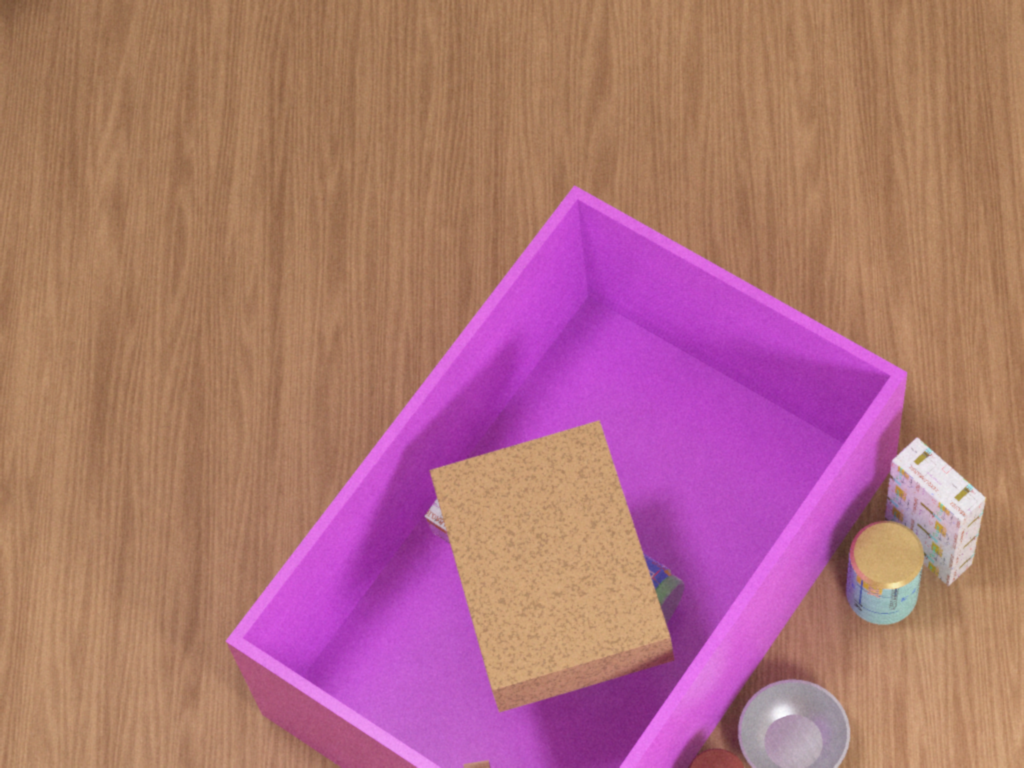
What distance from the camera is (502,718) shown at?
2.764 m

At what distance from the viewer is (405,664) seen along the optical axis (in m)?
2.798

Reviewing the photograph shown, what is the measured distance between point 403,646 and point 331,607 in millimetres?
94

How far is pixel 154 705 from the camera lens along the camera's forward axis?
2803 millimetres

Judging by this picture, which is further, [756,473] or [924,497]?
[756,473]

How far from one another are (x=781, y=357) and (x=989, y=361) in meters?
0.263

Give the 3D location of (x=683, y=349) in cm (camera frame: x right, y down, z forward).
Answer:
(18.7, -3.8, 292.8)

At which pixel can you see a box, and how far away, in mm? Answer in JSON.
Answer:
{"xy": [935, 509], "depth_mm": 2668}

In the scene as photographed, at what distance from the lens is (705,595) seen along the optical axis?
280.6 centimetres

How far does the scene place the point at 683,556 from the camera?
282.7 cm

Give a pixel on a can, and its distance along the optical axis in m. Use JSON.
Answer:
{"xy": [884, 572], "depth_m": 2.688}

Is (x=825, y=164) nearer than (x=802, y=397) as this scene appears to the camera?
No

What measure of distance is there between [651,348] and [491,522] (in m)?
0.388

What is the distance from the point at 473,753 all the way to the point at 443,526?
0.800 ft

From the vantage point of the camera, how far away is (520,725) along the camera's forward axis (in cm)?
276.0

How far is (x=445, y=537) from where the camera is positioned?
273.9cm

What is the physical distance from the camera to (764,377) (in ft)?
9.368

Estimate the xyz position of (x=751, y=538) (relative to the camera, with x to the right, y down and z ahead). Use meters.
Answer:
(0.253, 0.163, 2.830)

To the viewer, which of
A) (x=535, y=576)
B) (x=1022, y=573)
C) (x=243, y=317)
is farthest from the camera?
(x=243, y=317)
